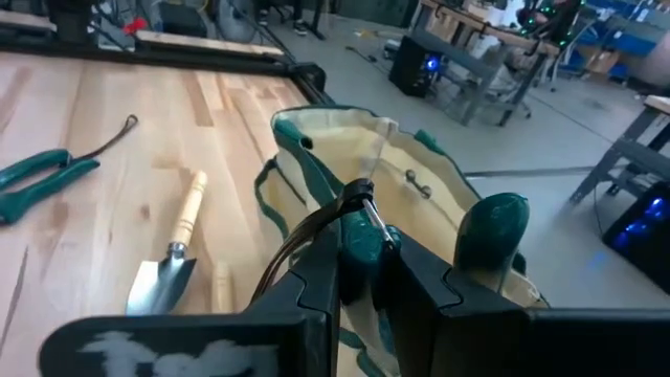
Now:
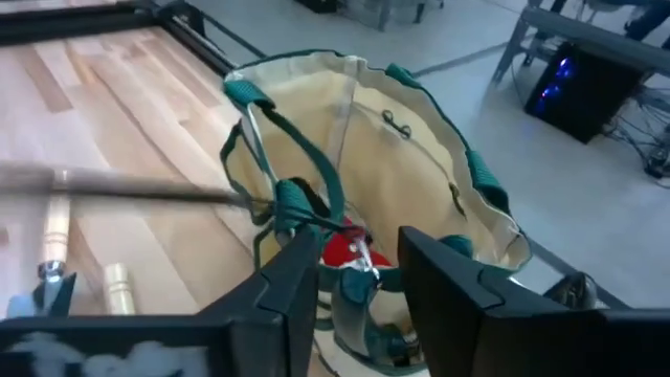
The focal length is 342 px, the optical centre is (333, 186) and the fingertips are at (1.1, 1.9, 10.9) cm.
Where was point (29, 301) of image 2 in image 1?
[156, 269]
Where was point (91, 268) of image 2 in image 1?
[205, 260]
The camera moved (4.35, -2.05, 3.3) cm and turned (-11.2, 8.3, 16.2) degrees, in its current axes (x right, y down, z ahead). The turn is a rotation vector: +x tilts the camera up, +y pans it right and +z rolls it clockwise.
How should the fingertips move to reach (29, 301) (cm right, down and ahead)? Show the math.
In image 1: (156, 269)
Lens distortion: small
With the camera's turn undone = (156, 269) rotated by (11.2, -8.3, -16.2) degrees = (121, 260)
Shift in x = 121 - 29 = 92 px
Pixels from centre = 121 - 333 = -212 px
Depth = (focal length * move right - pixels from centre * move ahead) / shift = (342 * 4.35 - (-212) * 3.3) / 92 = (1487.7 - (-699.6)) / 92 = 2187.3 / 92 = 23.8 cm
Right of the camera ~ -21.4 cm
Down from the camera ~ 8.1 cm
From the fingertips = (right, down, depth) - fingertips = (-21.4, 8.1, 23.8) - (1.1, 1.9, 10.9) = (-22.5, 6.2, 12.9) cm
If I closed now, would that point be between the fingertips? no
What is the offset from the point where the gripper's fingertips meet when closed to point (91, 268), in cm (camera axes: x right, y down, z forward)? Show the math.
In image 1: (205, 260)
Lens distortion: small
With the camera's turn undone = (205, 260) rotated by (11.2, -8.3, -16.2) degrees = (169, 236)
Shift in x = 169 - 91 = 78 px
Pixels from centre = 169 - 333 = -164 px
Depth = (focal length * move right - pixels from centre * move ahead) / shift = (342 * 4.35 - (-164) * 3.3) / 78 = (1487.7 - (-541.2)) / 78 = 2028.9 / 78 = 26.0 cm
Right of the camera ~ -18.6 cm
Down from the camera ~ 6.4 cm
From the fingertips = (right, down, depth) - fingertips = (-18.6, 6.4, 26.0) - (1.1, 1.9, 10.9) = (-19.7, 4.5, 15.1) cm
If I closed now, would that point be between the fingertips? no
